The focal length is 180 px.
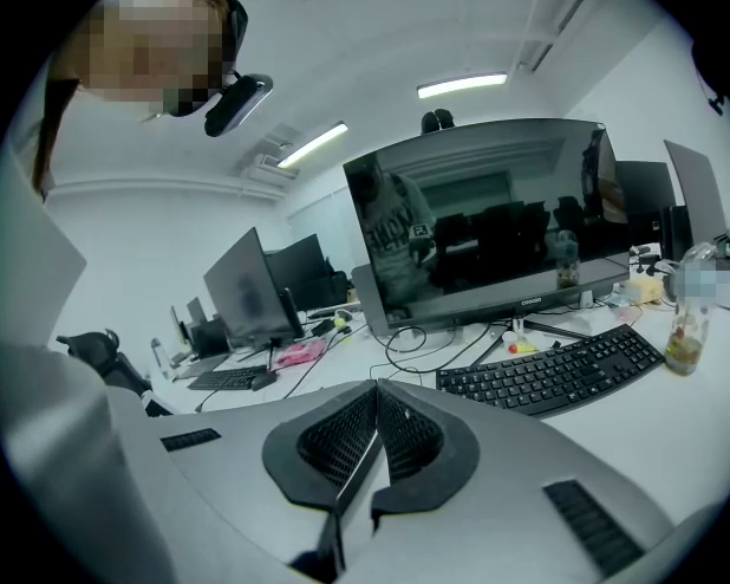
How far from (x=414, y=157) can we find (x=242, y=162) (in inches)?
151.53

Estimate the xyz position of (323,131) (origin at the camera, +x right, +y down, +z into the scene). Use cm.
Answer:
(-59.5, -216.1, 192.5)

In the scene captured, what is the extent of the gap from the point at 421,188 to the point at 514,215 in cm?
17.7

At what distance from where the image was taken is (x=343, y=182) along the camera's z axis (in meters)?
2.933

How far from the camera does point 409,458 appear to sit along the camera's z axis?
0.220 ft

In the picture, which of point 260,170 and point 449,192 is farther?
point 260,170

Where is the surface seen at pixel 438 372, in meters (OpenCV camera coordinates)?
(0.137, 0.152, 0.301)

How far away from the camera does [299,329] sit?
1.901ft

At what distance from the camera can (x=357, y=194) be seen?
32.8cm

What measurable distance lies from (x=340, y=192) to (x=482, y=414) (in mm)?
3518

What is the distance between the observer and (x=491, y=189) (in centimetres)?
24.6

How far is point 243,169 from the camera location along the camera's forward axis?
2.543 m

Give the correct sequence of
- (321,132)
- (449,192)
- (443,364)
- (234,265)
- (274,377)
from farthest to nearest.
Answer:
(321,132)
(234,265)
(274,377)
(443,364)
(449,192)

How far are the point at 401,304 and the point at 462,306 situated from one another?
0.125 meters

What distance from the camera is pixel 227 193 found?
2.580 meters

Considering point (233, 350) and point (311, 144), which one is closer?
point (233, 350)

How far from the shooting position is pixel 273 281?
509 mm
